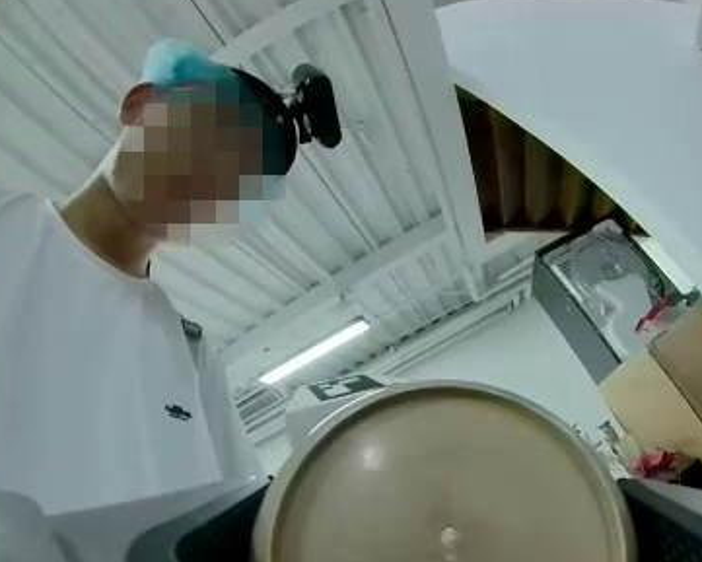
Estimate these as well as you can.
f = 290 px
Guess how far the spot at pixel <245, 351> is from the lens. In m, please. 2.71 m
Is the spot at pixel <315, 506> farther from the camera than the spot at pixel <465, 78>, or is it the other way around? the spot at pixel <465, 78>
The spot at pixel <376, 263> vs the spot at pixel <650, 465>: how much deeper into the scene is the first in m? 2.00 m
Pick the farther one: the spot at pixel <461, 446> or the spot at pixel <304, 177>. the spot at pixel <304, 177>
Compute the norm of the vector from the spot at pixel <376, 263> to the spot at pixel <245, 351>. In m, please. 1.43 m
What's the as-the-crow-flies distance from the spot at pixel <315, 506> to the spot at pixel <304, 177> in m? 1.95 m
